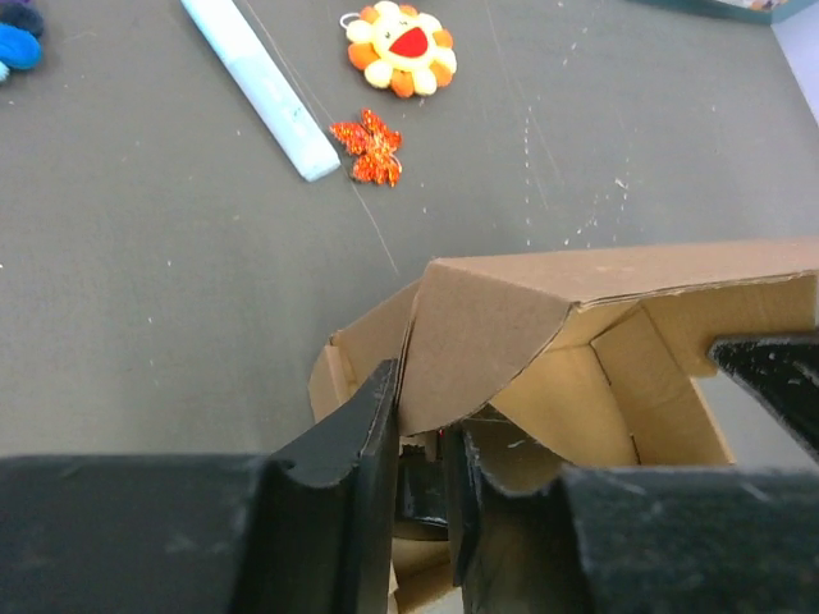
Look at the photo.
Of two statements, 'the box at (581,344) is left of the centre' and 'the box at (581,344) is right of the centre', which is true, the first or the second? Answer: The second.
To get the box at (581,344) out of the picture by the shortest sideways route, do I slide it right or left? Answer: Right.
